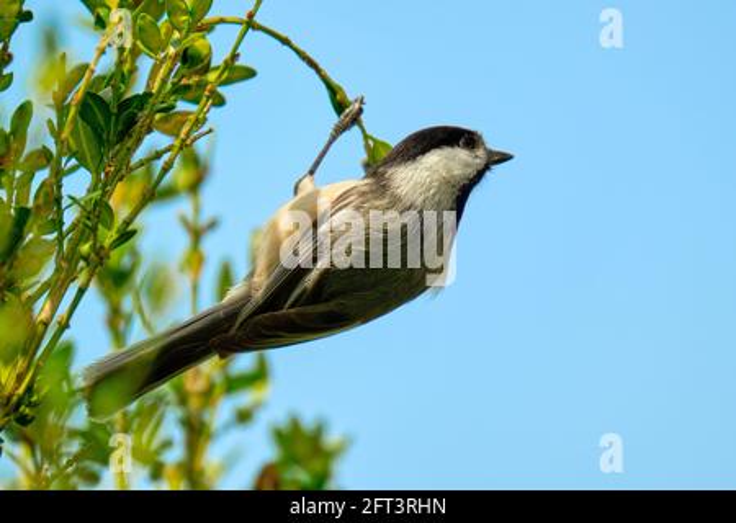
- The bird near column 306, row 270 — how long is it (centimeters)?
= 12.2
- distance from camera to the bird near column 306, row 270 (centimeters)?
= 40.8
